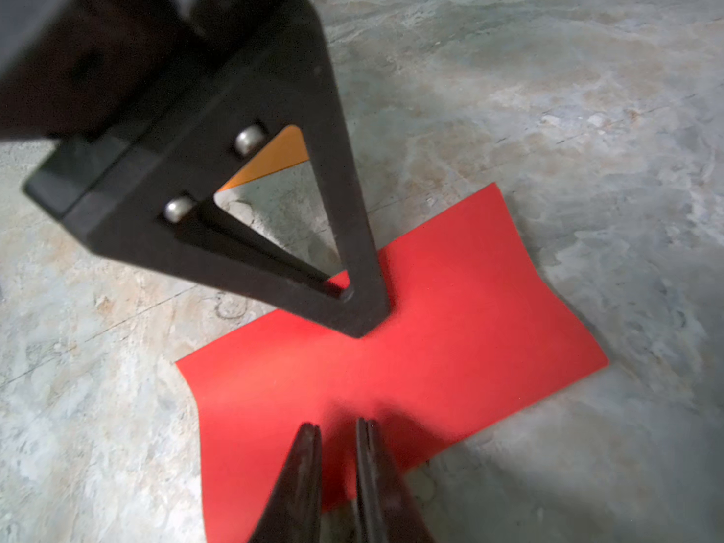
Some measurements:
Q1. left or right of the jaws: the red paper @ (x=478, y=345)
A1. Right

Q2. Along the approach axis only, how far from the fingertips to the red paper @ (x=478, y=345)?
A2. 1.7 centimeters

